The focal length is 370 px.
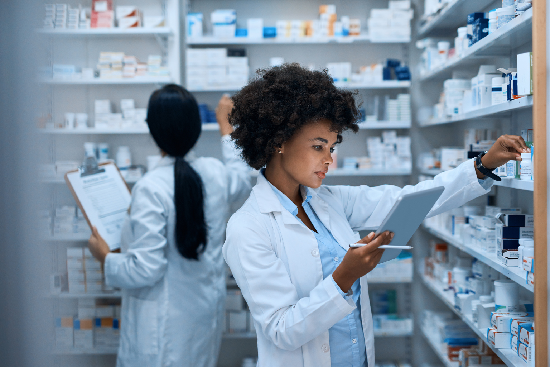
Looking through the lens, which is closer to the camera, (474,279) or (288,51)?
(474,279)

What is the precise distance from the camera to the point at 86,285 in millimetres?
2859

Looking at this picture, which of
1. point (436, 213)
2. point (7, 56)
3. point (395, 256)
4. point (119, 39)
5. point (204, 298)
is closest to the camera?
point (7, 56)

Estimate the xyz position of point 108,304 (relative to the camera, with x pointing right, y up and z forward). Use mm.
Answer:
(-1392, -1009, 3127)

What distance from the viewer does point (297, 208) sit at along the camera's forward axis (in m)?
1.35

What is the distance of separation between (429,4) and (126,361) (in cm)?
302

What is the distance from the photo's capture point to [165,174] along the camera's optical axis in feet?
6.37

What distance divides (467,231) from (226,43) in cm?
225

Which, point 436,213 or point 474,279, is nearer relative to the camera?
point 436,213

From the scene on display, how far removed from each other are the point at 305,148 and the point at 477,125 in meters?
1.90

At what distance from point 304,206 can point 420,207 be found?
0.46 meters

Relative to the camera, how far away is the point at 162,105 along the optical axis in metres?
1.89

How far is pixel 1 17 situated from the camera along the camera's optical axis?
0.88 feet

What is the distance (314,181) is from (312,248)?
0.23 m

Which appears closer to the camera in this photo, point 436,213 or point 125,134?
point 436,213

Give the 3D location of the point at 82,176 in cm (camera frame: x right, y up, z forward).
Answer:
(-103, 4, 201)

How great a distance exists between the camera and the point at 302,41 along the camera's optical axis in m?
2.94

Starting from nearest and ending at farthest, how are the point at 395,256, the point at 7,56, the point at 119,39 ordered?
the point at 7,56
the point at 395,256
the point at 119,39

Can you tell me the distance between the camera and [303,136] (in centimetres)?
128

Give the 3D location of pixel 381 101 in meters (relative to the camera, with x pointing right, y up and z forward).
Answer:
(0.89, 0.68, 3.11)

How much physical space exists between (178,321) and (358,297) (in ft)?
3.49

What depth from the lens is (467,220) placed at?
7.20ft

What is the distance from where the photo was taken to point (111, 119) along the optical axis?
120 inches
